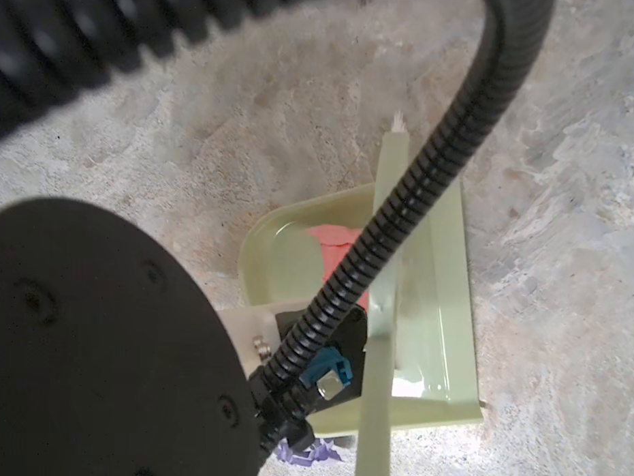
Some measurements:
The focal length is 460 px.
From the viewpoint of this photo, the pale stick seen at 376,432 is 0.09 metres away.
Between the surface at 281,459 and the surface at 498,357, the greater distance from the camera belongs to the surface at 281,459.
The camera sees the surface at 255,120 at a depth of 0.27 metres.
The depth of the surface at 127,193 is 0.32 metres.
Of the surface at 346,140 and the surface at 142,140, nearest the camera position is the surface at 346,140.
The surface at 228,189 sits 0.29 metres from the camera.
